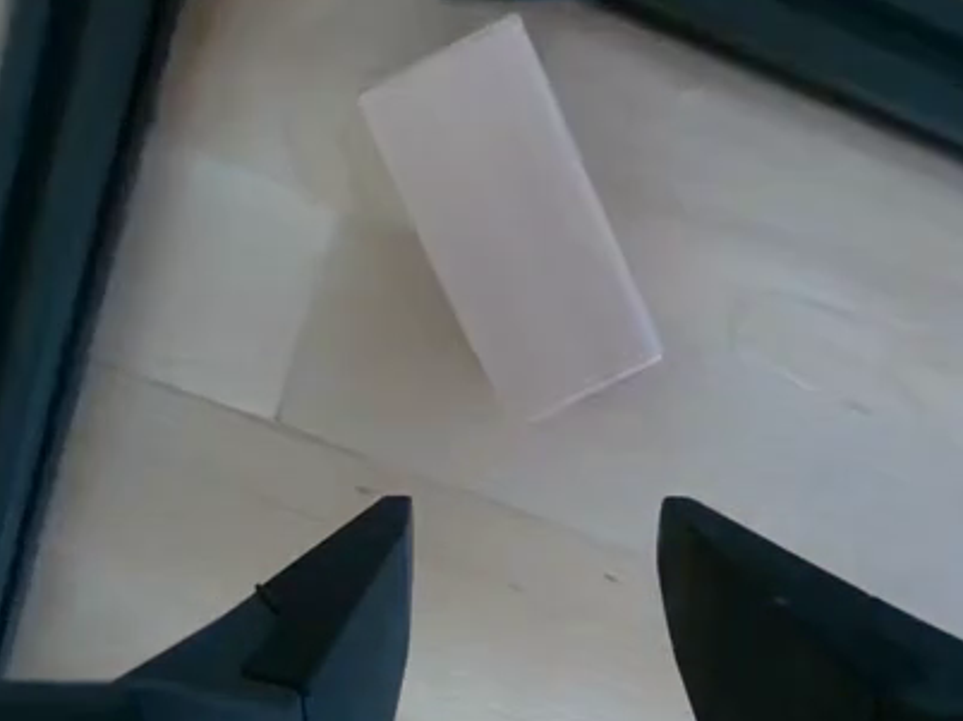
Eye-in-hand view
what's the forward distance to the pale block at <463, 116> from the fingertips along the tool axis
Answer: Around 42 millimetres to go.
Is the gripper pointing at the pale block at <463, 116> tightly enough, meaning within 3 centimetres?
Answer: nope
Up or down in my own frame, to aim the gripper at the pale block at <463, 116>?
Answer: Go up.
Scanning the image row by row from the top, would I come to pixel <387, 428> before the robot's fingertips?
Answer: Yep.
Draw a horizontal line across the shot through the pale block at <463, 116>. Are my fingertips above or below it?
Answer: The fingertips appear below the pale block at <463, 116> in the shot.
